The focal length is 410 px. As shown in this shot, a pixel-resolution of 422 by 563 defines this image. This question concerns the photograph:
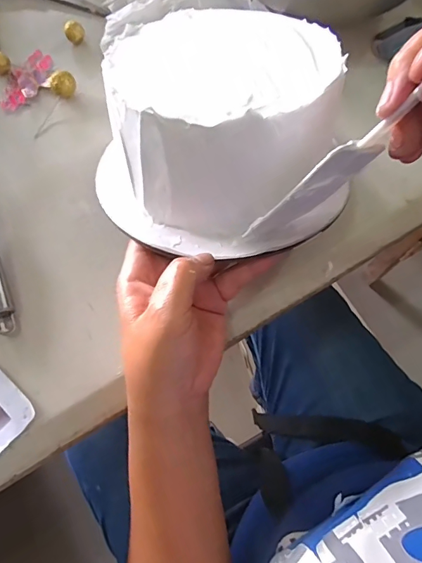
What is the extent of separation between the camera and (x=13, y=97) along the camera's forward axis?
1.283 feet

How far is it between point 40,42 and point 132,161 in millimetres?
256

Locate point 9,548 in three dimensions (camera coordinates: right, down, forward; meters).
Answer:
(-0.546, 0.724, 1.112)

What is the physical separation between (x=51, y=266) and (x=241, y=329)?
15.9 centimetres

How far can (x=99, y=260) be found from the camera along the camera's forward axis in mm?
331

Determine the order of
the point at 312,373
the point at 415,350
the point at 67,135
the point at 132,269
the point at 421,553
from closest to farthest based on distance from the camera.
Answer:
the point at 421,553 → the point at 132,269 → the point at 67,135 → the point at 312,373 → the point at 415,350

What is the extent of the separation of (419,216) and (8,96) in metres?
0.392

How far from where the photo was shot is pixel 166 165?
9.64 inches

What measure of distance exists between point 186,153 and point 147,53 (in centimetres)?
8.5

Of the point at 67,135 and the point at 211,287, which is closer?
the point at 211,287

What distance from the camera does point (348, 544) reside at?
22.2 centimetres

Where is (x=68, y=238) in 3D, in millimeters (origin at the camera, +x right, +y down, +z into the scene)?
(-116, -35, 337)

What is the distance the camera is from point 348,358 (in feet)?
1.718

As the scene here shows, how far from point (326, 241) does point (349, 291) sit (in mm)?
818

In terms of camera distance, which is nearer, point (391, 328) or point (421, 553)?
point (421, 553)

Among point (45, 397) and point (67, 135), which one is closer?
point (45, 397)

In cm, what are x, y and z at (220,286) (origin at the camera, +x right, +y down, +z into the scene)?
(0.6, 0.3, 28.6)

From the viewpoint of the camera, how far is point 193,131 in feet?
0.732

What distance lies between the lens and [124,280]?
0.270 meters

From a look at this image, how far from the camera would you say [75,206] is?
1.142 ft

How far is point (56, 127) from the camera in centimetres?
38.6

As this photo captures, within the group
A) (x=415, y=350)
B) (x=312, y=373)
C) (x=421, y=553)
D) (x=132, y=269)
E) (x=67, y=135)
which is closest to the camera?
(x=421, y=553)

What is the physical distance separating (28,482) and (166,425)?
1.170 metres
